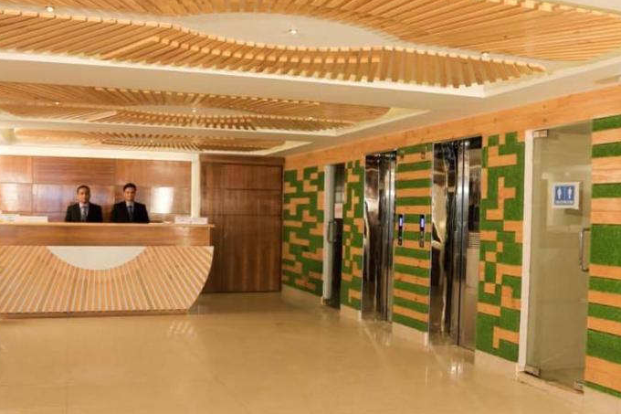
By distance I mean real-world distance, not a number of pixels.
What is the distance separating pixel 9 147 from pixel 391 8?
30.8 ft

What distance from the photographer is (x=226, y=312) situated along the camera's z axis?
1006 cm

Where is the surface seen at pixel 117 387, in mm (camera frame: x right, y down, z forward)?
(-1733, 1623, 5564)

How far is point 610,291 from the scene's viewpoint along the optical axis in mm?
5489

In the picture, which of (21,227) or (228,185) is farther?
(228,185)

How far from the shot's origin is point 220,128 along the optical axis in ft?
29.3

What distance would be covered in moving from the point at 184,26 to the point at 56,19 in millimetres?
818

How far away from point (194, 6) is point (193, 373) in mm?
3735

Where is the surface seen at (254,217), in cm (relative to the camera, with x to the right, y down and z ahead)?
(-112, 20, 1265)

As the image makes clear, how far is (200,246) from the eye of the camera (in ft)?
31.7

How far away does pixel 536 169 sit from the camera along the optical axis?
6.55 metres

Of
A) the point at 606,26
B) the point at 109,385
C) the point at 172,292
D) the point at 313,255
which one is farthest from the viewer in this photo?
the point at 313,255

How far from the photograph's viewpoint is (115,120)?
27.0 ft

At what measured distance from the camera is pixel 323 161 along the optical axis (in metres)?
11.1

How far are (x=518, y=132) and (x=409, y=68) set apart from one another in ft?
6.32

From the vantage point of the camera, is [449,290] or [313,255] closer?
[449,290]

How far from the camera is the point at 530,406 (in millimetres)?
5598

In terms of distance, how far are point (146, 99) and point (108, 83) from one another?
95cm

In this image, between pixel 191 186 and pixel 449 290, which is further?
pixel 191 186

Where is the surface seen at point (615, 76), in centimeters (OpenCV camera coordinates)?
(238, -102, 527)

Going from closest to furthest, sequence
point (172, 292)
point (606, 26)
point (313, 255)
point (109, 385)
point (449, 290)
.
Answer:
point (606, 26) < point (109, 385) < point (449, 290) < point (172, 292) < point (313, 255)

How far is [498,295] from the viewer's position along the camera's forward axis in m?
6.86

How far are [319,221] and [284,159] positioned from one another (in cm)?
218
